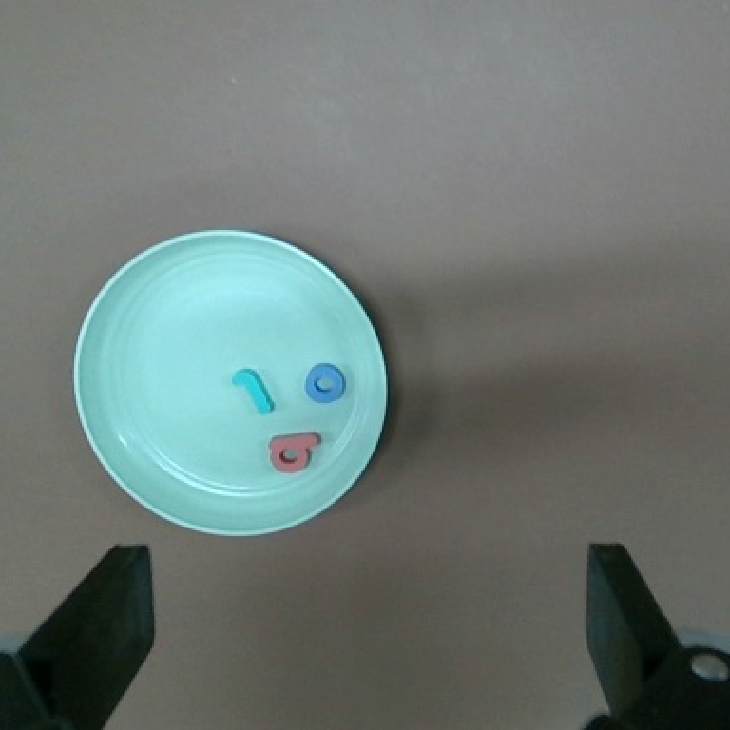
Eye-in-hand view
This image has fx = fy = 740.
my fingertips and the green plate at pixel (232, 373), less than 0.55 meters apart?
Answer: Yep.
